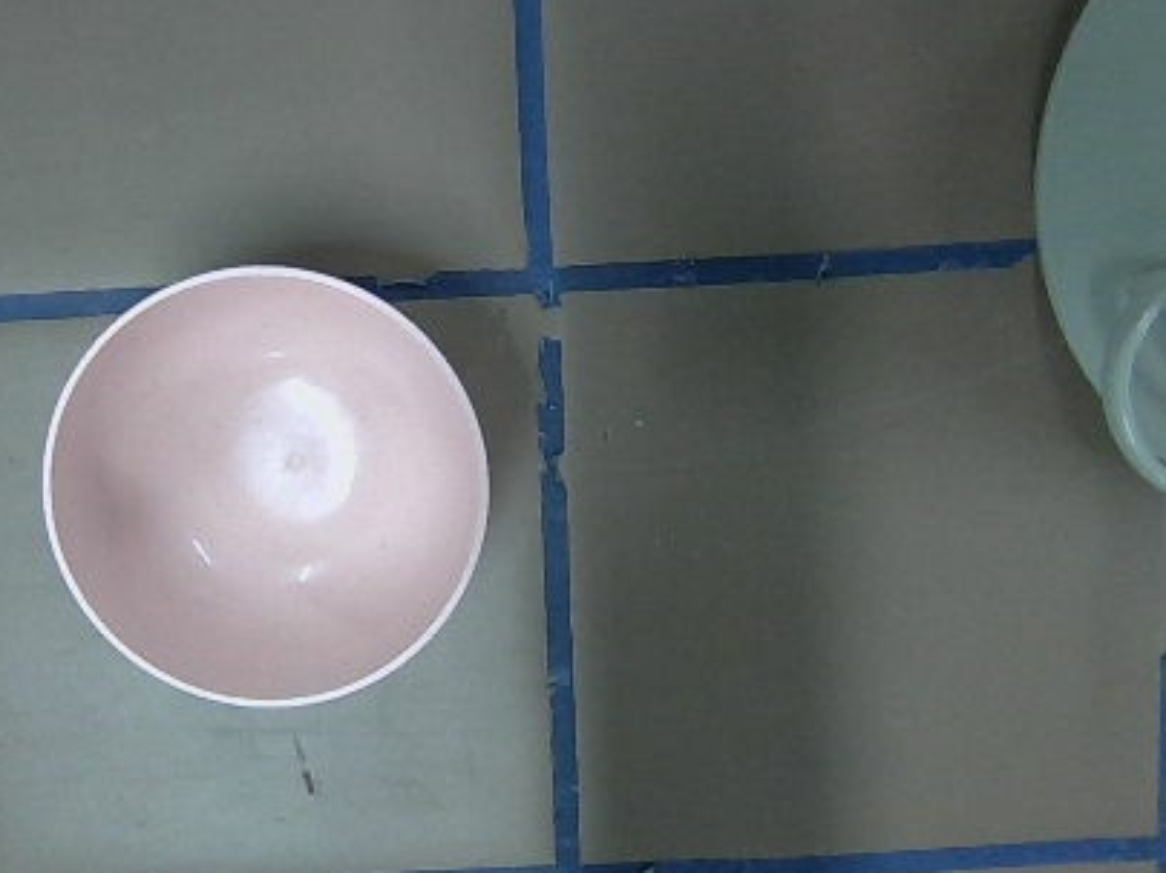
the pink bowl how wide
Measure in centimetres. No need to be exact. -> roughly 15 centimeters
